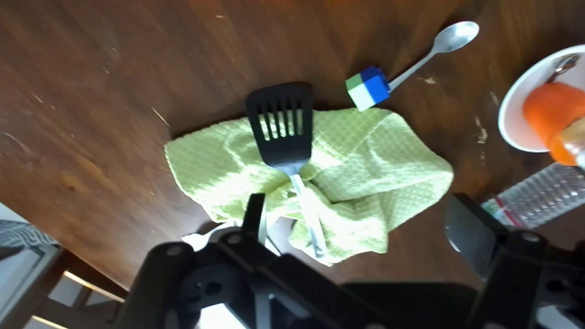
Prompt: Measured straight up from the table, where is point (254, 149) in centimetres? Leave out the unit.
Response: 2.8

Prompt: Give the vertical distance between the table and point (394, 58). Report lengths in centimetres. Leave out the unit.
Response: 0.0

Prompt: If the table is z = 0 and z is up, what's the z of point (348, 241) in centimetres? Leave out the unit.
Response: 4.7

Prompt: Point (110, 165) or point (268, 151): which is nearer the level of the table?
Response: point (110, 165)

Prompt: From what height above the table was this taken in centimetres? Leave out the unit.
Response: 39.9

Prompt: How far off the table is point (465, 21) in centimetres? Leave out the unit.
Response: 1.7

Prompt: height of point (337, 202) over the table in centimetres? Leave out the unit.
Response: 2.5

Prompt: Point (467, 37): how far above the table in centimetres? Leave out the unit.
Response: 1.5

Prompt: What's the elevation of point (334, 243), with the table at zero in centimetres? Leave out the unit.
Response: 4.6

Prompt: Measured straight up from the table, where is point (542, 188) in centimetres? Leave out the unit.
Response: 2.3

